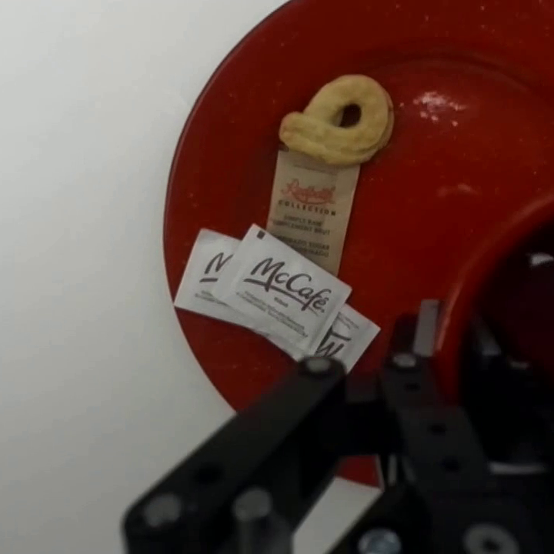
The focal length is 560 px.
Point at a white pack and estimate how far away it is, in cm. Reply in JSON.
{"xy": [275, 285], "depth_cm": 28.7}
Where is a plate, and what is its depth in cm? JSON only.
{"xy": [538, 102], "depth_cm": 27.1}
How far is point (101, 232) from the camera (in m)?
0.308
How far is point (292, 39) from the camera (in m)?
0.262
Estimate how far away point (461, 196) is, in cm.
28.3
